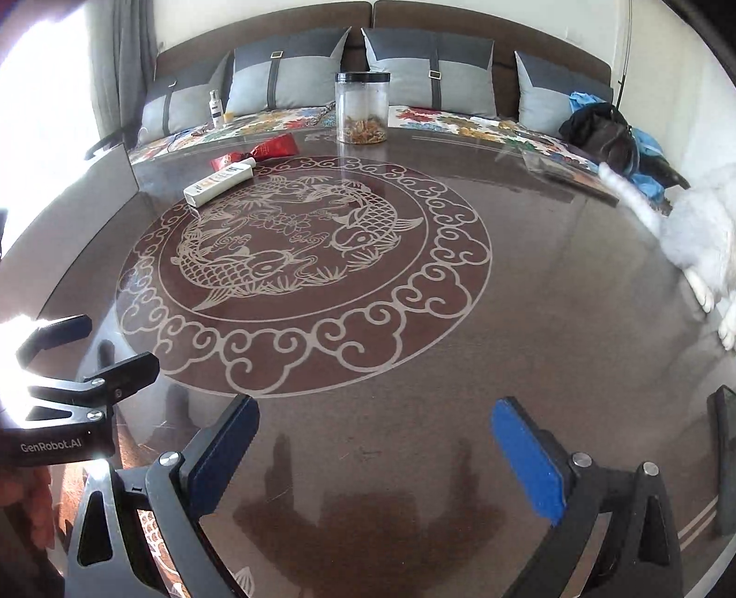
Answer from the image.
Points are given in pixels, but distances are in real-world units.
**Question:** need distance the spot at x=516, y=328 to the spot at x=564, y=471
Tell me briefly.
**Answer:** Around 4.8 inches, point to point.

**Question:** In this picture, how far from the camera is the spot at x=346, y=396? Tell me briefly.
**Answer:** It's about 5.4 inches away.

**Question:** Which one's nearer, the spot at x=488, y=159 or the spot at x=516, y=328? Tell me briefly.
**Answer:** The spot at x=516, y=328, it seems.

**Question:** Which one's further back, the spot at x=472, y=141 or the spot at x=564, y=471? Tell me briefly.
**Answer:** the spot at x=472, y=141

**Question:** How far off is the spot at x=346, y=396 from the spot at x=488, y=159? Tell me briefly.
**Answer:** Just about 16.3 inches.

**Question:** Give the range difference of the spot at x=295, y=159 relative to the spot at x=431, y=503. Tell me briefly.
**Answer:** Approximately 10.2 inches.

